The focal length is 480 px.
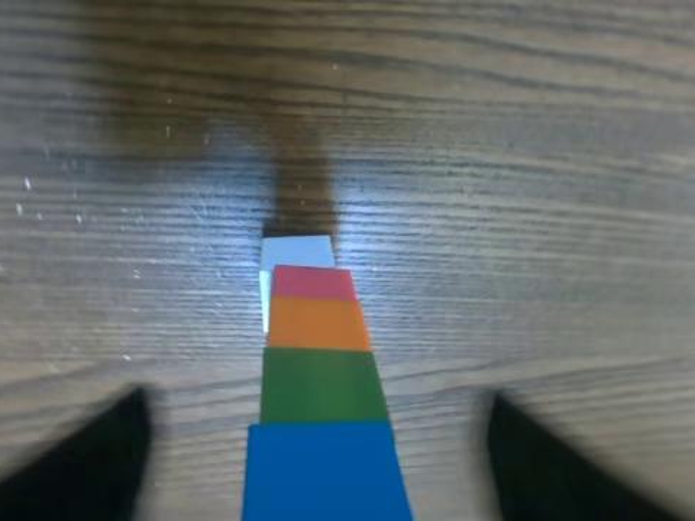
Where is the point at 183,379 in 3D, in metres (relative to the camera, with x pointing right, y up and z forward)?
(-0.073, -0.053, 0.205)

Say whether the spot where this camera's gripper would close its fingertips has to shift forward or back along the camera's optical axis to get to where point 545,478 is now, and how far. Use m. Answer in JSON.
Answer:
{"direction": "back", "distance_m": 0.022}

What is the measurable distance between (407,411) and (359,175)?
120 mm

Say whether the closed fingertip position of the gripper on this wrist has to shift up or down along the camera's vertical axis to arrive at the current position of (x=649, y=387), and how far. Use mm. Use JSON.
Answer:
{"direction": "down", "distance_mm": 31}

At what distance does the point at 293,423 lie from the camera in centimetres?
8.3

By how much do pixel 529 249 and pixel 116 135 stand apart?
16.1 cm

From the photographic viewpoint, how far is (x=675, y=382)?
242mm

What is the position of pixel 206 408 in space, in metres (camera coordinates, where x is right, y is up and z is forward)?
(-0.065, -0.069, 0.214)

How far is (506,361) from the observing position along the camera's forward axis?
0.223 m

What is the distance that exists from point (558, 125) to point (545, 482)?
135 millimetres

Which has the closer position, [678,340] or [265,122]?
[265,122]

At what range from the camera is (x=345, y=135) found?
166mm

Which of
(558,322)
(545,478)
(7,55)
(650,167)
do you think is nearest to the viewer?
(545,478)

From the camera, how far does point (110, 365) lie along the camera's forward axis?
0.646ft

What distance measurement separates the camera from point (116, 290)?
18.1cm

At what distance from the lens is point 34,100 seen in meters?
0.147

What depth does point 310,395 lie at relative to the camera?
8.9cm

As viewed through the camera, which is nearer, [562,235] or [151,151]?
[151,151]

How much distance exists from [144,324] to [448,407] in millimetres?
146

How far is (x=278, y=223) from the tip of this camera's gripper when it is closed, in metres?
0.092

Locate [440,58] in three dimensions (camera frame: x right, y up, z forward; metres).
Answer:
(0.030, 0.067, 0.159)

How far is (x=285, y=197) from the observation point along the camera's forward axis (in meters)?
0.173

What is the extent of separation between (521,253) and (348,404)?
134 millimetres

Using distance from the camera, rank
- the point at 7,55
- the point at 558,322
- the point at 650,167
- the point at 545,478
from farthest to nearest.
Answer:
the point at 558,322 > the point at 650,167 > the point at 7,55 > the point at 545,478

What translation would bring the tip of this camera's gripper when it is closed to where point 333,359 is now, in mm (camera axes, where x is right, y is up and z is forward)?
(4, 11, 0)

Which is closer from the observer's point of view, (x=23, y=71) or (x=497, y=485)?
(x=497, y=485)

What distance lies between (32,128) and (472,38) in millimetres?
148
